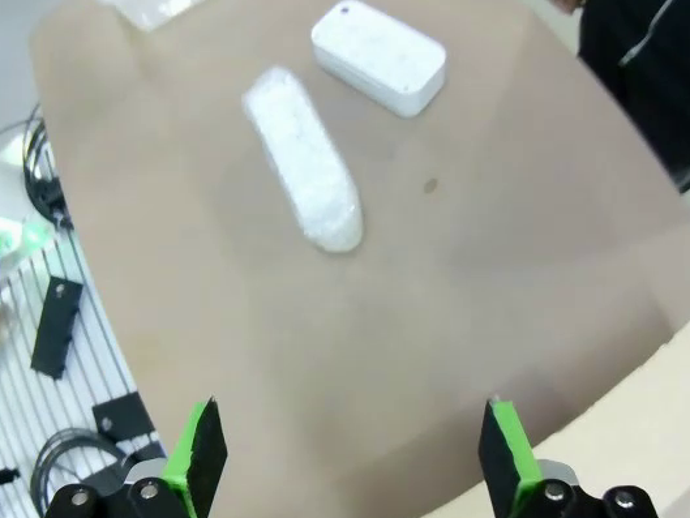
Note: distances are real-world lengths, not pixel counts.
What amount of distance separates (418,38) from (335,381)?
0.342 metres

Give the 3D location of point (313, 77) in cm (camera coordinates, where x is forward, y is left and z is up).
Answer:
(49.2, 3.3, 19.9)

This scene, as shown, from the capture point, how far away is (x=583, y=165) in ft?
1.435

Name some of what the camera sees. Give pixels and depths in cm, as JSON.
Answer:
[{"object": "bare clock", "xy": [380, 56], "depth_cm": 43.6}, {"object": "wrapped clock", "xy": [303, 178], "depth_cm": 38.1}]

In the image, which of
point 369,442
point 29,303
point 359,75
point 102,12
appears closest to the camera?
point 369,442

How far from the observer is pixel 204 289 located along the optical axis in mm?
453

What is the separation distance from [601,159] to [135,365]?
0.528 m

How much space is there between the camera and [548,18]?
57.96 inches

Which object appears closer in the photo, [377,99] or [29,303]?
[377,99]

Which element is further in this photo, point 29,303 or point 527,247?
point 29,303

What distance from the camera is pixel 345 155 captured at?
1.531ft

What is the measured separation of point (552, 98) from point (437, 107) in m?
0.129

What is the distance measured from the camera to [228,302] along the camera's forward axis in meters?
0.447

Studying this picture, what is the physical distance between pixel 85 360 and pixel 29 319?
0.452 ft

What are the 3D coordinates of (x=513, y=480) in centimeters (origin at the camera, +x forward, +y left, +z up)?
(9.9, -4.1, -5.2)

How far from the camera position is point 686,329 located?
10.78 inches

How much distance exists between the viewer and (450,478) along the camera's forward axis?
1.269 ft

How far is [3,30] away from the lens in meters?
1.793
